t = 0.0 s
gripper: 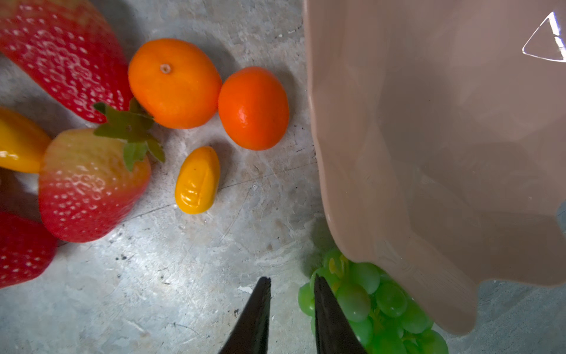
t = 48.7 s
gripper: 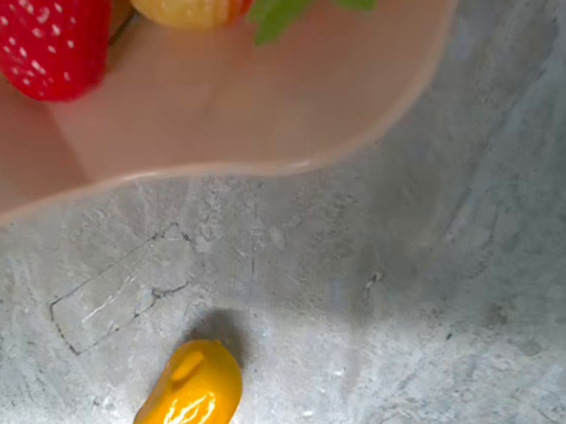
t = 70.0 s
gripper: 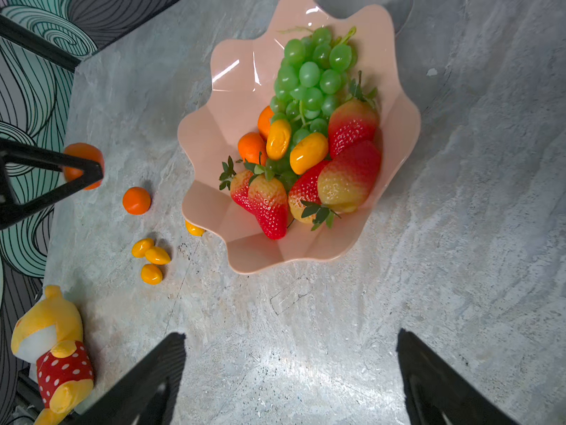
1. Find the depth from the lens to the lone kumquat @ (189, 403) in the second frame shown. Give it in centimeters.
14.3cm or so.
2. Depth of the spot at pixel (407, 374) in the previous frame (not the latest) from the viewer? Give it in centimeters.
Around 16.1cm.
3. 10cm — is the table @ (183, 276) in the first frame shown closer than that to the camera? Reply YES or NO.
NO
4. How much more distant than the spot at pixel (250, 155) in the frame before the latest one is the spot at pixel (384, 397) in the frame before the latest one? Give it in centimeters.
Approximately 6.6cm.
